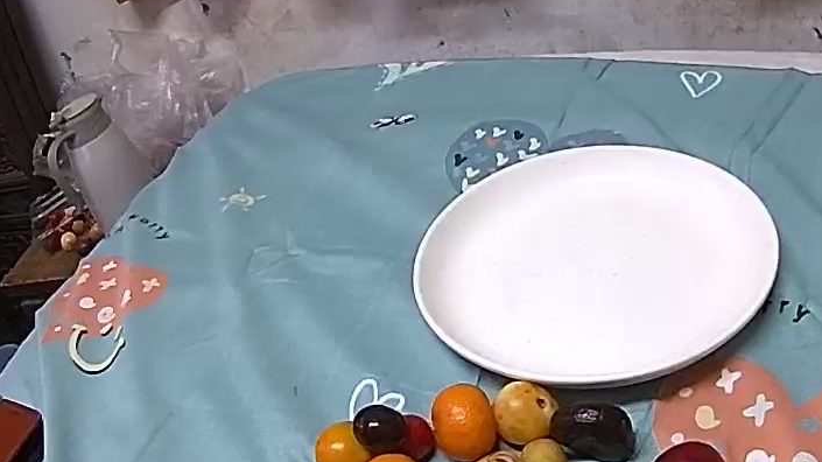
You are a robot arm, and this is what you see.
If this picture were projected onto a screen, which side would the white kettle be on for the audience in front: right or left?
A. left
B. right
A.
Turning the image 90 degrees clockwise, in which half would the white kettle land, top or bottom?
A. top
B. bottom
A.
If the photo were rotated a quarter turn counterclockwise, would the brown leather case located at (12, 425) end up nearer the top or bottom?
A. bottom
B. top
A.
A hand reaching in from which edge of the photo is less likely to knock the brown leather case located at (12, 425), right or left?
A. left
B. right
B.
